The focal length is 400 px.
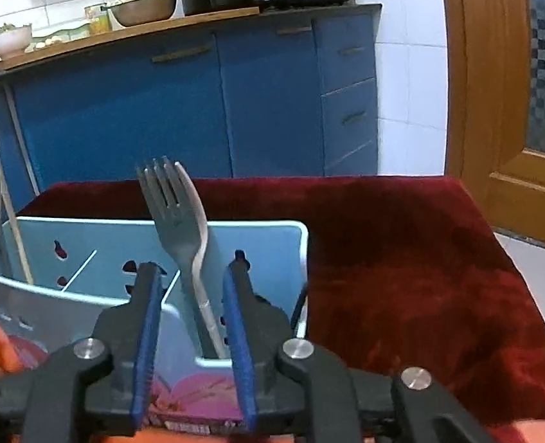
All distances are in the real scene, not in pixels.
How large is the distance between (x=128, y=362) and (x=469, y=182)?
147.4 centimetres

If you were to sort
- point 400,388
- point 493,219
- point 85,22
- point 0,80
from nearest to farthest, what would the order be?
point 400,388 < point 0,80 < point 85,22 < point 493,219

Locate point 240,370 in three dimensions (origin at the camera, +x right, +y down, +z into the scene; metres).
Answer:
(-0.006, 0.034, 0.086)

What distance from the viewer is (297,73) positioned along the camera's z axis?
41.34 inches

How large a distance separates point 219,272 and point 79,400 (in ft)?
0.499

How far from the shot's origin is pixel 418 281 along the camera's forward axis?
29.7 cm

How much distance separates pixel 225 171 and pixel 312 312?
2.331ft

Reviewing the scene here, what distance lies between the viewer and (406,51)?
4.171 feet

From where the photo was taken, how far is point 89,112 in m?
0.648

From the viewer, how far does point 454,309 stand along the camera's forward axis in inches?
10.30

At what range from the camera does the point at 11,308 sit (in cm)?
17.8

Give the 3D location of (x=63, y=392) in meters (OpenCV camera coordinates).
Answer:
(-0.037, 0.034, 0.062)

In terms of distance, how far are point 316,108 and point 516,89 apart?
0.692m

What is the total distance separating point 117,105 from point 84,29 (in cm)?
44.7

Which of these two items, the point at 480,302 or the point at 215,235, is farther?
the point at 480,302

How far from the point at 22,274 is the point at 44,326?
2.92 inches

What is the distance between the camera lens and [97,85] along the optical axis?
2.110 ft

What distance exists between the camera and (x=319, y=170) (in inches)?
49.75

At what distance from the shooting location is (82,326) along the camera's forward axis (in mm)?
166

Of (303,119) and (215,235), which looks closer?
(215,235)

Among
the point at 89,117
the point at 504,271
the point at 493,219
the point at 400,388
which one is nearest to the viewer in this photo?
the point at 400,388

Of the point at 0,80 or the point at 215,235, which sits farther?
the point at 0,80

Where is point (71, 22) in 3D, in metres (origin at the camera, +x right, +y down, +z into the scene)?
(-0.586, -0.598, 0.960)
